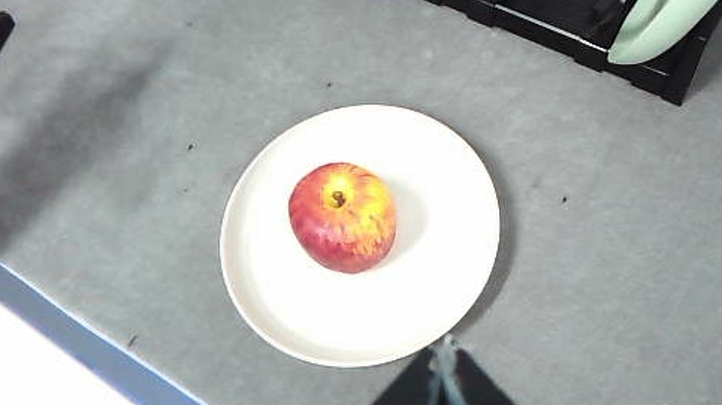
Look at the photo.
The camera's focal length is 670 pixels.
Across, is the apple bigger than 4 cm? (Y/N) Y
